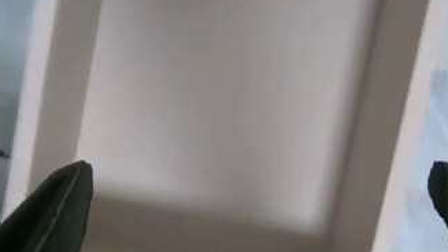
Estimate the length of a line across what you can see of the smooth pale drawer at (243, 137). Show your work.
True size: about 36.3 cm
Edge pixels: (20, 111), (409, 157)
Apparent size = sqrt((409 - 20)^2 + (157 - 111)^2) = 392 px
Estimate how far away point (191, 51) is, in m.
0.543
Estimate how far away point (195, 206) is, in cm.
55.9
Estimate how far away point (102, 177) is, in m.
0.544
